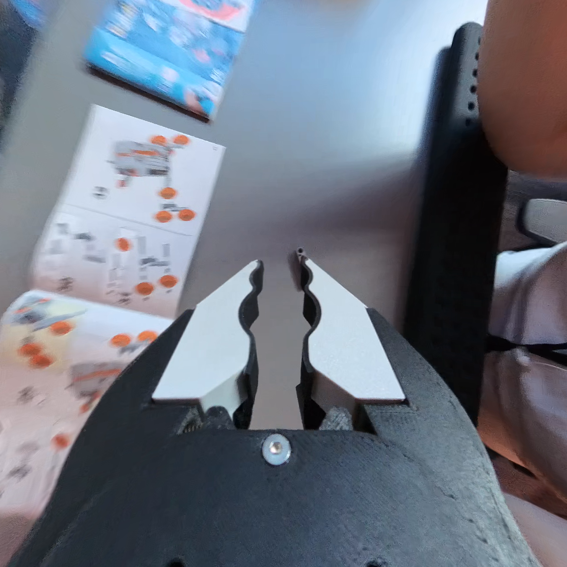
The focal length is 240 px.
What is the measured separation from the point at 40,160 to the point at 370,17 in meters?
0.394

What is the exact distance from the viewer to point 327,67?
274 millimetres

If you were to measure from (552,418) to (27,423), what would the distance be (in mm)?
488

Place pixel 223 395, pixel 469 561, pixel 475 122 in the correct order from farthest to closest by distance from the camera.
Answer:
pixel 475 122, pixel 223 395, pixel 469 561

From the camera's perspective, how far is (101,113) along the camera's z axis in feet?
0.756

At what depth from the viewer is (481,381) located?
262 millimetres

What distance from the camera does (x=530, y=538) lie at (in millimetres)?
192

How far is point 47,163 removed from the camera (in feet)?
0.723

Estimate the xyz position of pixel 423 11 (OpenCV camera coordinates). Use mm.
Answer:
(175, -341, 299)

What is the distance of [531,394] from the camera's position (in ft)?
0.846

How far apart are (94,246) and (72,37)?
20.8 cm

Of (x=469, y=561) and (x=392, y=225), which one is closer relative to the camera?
(x=469, y=561)

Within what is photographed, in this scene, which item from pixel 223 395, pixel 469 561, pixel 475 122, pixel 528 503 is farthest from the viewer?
pixel 475 122

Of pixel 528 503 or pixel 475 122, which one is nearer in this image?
pixel 528 503

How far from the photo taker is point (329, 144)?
269 mm

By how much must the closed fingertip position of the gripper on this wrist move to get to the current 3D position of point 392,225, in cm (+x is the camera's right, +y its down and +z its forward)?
(12.7, -5.3, 12.4)

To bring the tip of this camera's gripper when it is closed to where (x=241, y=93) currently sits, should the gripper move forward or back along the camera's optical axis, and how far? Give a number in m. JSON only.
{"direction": "forward", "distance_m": 0.102}

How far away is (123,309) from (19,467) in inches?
5.97

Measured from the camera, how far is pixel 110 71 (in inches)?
8.98

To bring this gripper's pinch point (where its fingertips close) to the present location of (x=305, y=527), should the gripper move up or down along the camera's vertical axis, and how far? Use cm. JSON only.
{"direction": "down", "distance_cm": 5.6}

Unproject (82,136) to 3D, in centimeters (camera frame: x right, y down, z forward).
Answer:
(-19.1, -14.0, 22.7)

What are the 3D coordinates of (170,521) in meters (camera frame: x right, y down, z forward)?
(-0.020, 0.041, 0.041)

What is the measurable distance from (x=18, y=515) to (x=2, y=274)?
8.06 inches

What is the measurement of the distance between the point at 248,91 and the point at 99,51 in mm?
142

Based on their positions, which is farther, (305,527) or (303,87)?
(303,87)

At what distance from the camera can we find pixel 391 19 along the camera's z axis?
29.1cm

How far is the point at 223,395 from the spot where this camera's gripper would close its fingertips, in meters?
0.099
